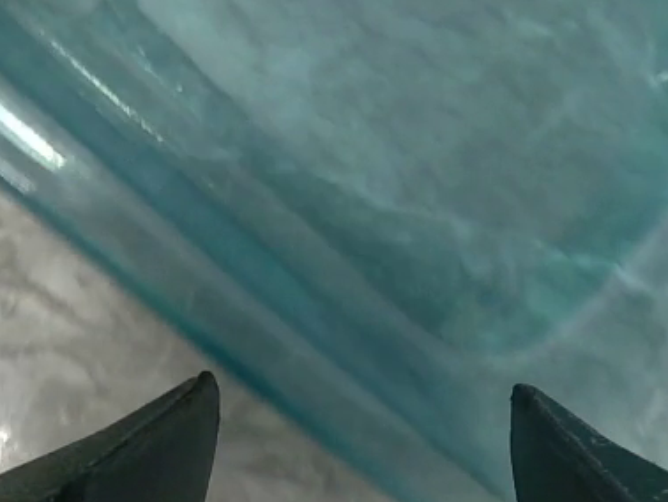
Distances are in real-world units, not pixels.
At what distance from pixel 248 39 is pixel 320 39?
0.067 feet

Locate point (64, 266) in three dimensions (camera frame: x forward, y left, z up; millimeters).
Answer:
(189, 71, -4)

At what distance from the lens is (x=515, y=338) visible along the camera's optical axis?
0.227 metres

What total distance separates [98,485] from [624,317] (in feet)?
0.656

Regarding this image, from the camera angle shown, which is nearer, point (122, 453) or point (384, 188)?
point (122, 453)

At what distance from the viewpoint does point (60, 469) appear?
94mm

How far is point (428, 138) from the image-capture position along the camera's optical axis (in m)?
0.213

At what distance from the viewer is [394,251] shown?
0.213 m

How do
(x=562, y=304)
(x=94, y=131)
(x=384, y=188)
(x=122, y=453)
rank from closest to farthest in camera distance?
(x=122, y=453) < (x=94, y=131) < (x=384, y=188) < (x=562, y=304)

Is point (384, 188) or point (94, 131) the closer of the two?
point (94, 131)

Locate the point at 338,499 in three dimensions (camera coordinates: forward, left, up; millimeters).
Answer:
(214, -1, -79)

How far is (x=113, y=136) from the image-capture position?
0.190m

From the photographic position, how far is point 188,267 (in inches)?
7.76

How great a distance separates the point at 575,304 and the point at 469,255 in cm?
4.5

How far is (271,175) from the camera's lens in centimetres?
20.2

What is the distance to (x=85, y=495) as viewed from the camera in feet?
0.286

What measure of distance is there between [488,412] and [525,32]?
0.123 meters

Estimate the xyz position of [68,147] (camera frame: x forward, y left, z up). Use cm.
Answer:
(18.7, 6.8, 2.6)

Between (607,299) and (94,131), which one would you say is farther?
(607,299)

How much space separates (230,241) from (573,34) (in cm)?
12.8

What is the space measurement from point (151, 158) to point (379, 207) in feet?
0.217

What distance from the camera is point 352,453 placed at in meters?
0.214

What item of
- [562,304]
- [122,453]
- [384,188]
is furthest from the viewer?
[562,304]
